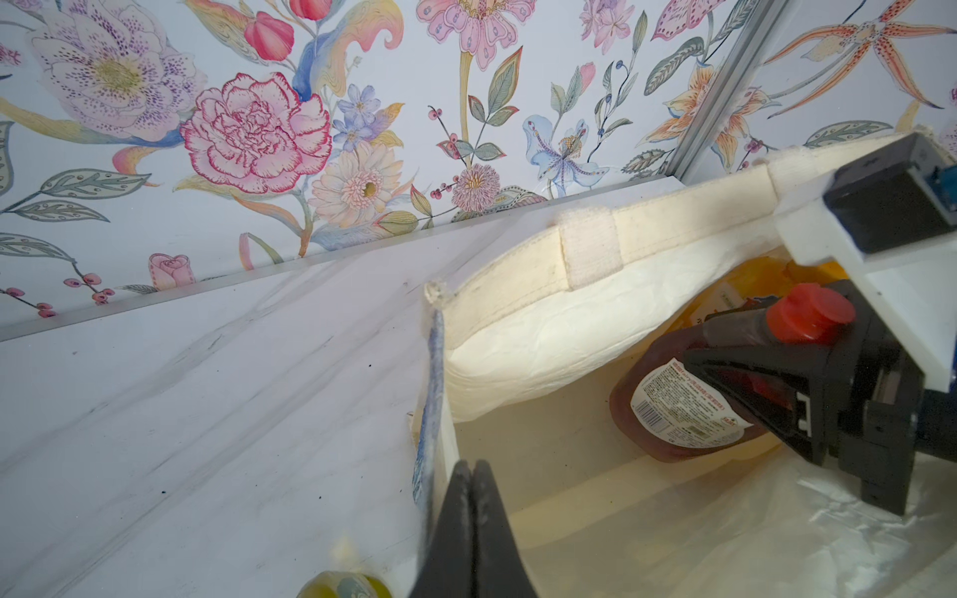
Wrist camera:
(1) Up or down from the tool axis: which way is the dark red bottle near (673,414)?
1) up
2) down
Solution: 2
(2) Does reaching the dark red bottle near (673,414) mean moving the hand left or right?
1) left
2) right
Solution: 2
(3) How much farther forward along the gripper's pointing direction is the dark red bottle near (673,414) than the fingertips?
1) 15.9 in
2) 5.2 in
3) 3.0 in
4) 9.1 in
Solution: 2
